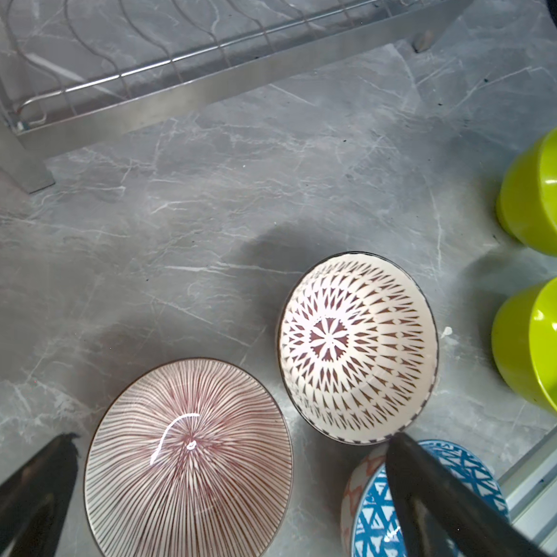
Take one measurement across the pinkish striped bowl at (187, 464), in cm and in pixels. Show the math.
Physical size ≈ 11.3 cm
Edge pixels: (86, 459), (293, 459)
Apparent size = 293 − 86 = 207 px
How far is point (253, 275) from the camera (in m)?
0.256
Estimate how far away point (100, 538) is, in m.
0.162
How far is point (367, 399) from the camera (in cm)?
22.9
